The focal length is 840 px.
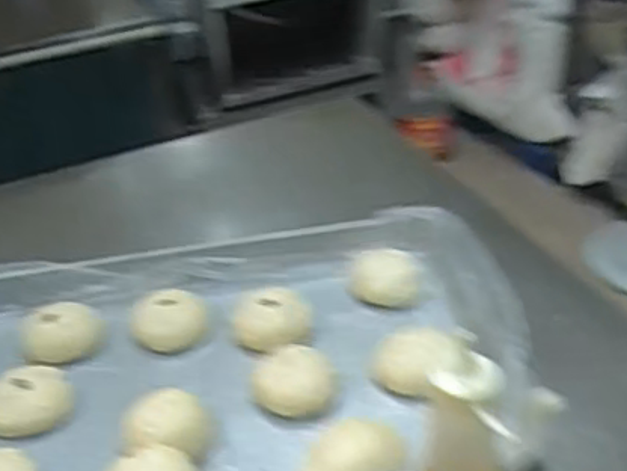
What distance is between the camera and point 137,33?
2.676 m

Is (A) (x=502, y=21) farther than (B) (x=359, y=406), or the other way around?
(A) (x=502, y=21)

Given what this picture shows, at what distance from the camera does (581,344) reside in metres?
0.874

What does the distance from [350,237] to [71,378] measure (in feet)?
1.196

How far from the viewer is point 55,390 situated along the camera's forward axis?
2.827 ft

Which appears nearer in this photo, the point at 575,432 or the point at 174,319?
the point at 575,432

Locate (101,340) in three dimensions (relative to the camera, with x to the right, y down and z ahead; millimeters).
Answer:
(-240, 119, 948)

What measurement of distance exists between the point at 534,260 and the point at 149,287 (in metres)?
0.463

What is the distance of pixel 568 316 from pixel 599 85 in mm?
1828

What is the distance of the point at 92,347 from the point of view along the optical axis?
946 millimetres

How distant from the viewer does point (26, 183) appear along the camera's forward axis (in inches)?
61.95

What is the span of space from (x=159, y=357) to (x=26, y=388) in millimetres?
145

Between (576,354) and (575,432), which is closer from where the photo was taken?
(575,432)

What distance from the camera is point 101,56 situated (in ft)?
7.901

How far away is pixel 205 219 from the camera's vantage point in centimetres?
125.3

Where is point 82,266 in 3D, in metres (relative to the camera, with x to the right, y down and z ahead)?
(-0.287, 0.038, 1.041)

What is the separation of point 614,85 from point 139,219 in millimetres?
1667

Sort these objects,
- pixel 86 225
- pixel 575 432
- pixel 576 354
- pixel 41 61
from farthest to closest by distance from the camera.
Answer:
pixel 41 61 → pixel 86 225 → pixel 576 354 → pixel 575 432

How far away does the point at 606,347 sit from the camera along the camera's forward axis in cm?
87.7

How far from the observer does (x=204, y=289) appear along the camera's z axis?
1017mm

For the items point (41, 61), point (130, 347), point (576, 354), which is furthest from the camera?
point (41, 61)

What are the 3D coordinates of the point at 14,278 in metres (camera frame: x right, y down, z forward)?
(-0.380, 0.055, 1.063)

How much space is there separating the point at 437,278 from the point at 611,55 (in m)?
1.618
